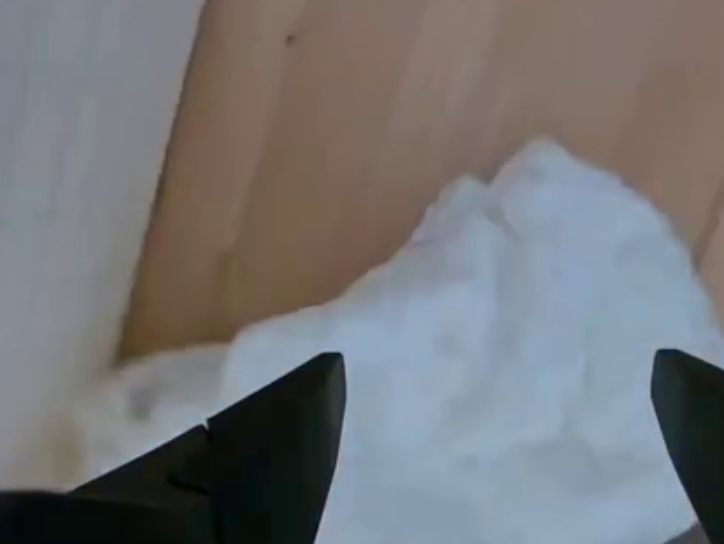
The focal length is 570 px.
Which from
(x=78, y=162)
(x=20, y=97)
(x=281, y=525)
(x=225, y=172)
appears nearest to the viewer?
(x=281, y=525)

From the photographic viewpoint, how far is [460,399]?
6.47 inches

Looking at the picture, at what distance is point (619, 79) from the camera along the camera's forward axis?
0.22m

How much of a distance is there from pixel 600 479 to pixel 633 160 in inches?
5.10

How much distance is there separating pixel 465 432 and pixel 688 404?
87 millimetres

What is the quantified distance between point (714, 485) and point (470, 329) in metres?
0.09

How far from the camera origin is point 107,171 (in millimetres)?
213

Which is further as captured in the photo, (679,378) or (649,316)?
(649,316)

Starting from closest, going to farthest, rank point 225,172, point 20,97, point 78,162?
point 20,97
point 78,162
point 225,172

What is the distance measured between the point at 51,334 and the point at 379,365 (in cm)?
12.7

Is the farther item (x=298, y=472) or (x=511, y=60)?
(x=511, y=60)

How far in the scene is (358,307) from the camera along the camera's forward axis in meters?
0.17

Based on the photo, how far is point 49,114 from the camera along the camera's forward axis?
172 mm

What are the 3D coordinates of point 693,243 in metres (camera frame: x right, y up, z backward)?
(0.141, 0.012, -0.224)

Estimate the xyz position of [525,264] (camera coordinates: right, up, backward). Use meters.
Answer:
(0.049, 0.002, -0.166)

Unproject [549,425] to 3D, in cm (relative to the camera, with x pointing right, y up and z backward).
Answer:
(5.7, -4.7, -16.6)

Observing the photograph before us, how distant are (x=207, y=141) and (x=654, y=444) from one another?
20.9cm

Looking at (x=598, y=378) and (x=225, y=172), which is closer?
(x=598, y=378)

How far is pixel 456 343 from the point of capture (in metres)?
0.16

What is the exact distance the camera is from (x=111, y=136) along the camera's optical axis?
0.676 ft

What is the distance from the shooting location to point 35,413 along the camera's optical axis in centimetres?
22.7

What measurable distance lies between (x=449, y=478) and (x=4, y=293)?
0.14 meters

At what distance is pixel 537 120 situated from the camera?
0.742 ft
